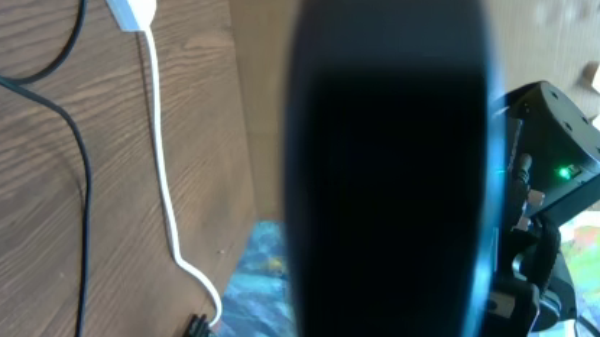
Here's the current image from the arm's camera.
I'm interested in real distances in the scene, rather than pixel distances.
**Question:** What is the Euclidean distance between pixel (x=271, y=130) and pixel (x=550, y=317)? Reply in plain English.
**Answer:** The segment joining pixel (x=271, y=130) and pixel (x=550, y=317) has a length of 0.766 metres.

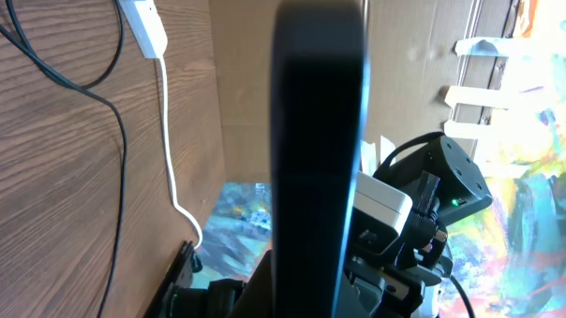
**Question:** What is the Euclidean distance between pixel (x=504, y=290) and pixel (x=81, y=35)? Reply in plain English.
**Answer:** The segment joining pixel (x=504, y=290) and pixel (x=81, y=35) has a length of 1.612 metres.

